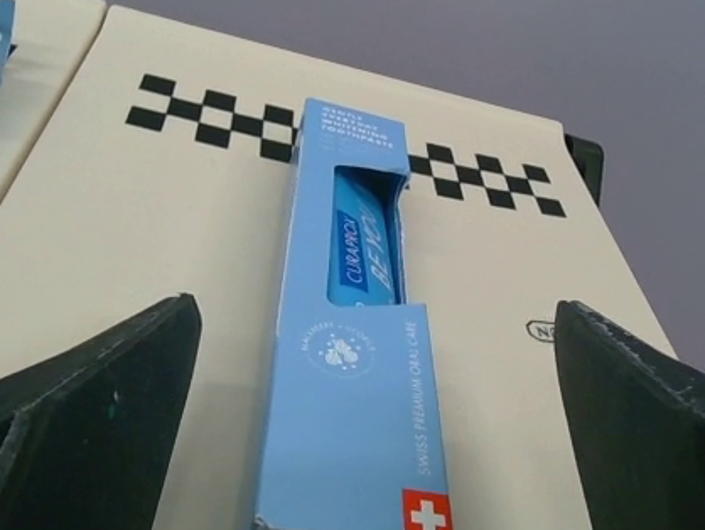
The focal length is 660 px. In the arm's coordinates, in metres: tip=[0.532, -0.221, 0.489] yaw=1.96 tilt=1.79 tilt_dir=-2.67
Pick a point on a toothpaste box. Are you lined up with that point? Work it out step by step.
Toothpaste box: pixel (353, 512)
Where the gripper would land if lowered vertically: (369, 328)
Offset right in the image ≈ -0.001 m
Offset up in the image ≈ -0.044 m
Image right, in the arm's axes = (cos(yaw), sin(yaw)) = (cos(1.96), sin(1.96)) = (-0.379, 0.925)
Image up, in the arm's axes = (-sin(yaw), cos(yaw)) = (-0.925, -0.379)
Move = offset right × image right + offset up × image up = -0.001 × (-0.379, 0.925) + (-0.044) × (-0.925, -0.379) = (0.041, 0.016) m
Goal = tip + move = (0.532, -0.221) + (0.041, 0.016) = (0.573, -0.205) m
Length of the move = √(0.041² + 0.016²) = 0.044 m
Lined up (within 0.02 m)? 0.044 ≥ 0.02, so no
